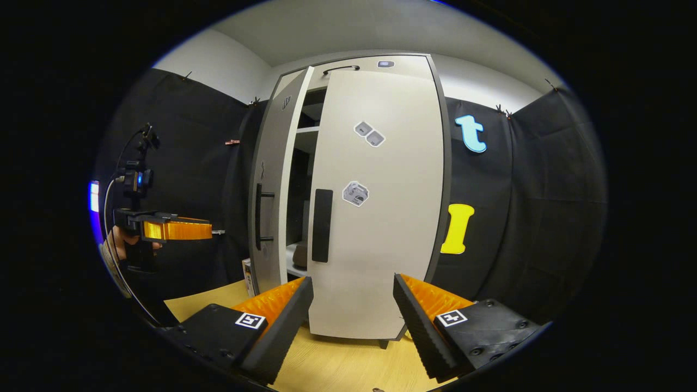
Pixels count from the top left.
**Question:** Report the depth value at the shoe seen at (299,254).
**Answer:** 0.470 m

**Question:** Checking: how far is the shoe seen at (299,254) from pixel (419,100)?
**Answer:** 0.566 m

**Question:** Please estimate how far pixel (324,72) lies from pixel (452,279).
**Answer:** 1.331 m

